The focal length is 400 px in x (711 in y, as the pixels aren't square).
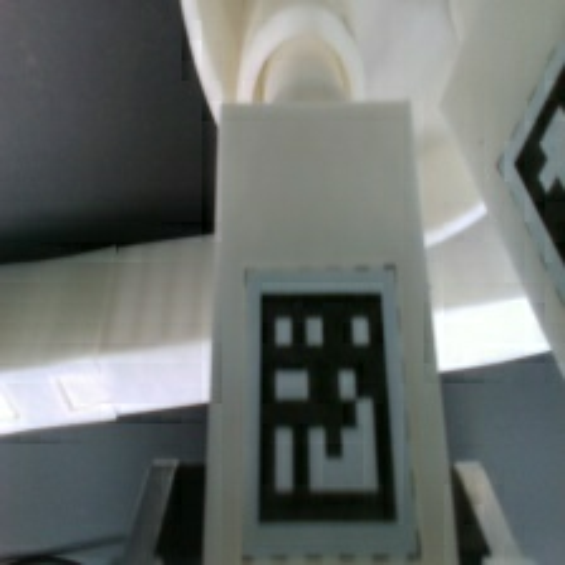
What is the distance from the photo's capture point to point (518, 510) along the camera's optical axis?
0.874 feet

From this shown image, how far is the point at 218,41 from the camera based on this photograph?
0.093 meters

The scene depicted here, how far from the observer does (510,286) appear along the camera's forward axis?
135 millimetres

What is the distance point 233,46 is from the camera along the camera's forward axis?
3.80 inches

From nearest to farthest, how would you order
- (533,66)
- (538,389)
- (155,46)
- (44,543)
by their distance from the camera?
1. (533,66)
2. (155,46)
3. (538,389)
4. (44,543)

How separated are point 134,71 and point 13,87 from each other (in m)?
0.039

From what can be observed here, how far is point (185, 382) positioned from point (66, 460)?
11.6 centimetres

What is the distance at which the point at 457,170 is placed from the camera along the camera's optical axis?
0.406ft

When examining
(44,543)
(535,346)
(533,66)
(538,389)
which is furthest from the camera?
(44,543)

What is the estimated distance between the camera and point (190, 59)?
0.409 feet

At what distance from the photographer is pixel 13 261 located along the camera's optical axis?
0.512ft

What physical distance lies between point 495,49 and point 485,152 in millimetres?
13

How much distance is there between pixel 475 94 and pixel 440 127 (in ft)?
0.121

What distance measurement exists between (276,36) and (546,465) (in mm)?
240

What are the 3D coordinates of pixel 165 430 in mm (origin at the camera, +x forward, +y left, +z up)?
(209, 64, -45)

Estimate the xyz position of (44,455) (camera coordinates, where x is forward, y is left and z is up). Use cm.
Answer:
(21.4, 13.0, -5.3)

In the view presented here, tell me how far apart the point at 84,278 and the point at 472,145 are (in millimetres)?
134

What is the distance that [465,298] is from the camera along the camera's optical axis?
13.5 centimetres

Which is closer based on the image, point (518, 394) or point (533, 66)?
point (533, 66)

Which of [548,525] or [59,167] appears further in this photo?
[548,525]

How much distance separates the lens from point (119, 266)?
152 mm

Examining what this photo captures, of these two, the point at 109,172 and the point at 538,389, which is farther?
the point at 538,389

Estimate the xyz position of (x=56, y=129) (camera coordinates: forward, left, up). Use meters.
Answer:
(0.133, 0.076, 0.028)
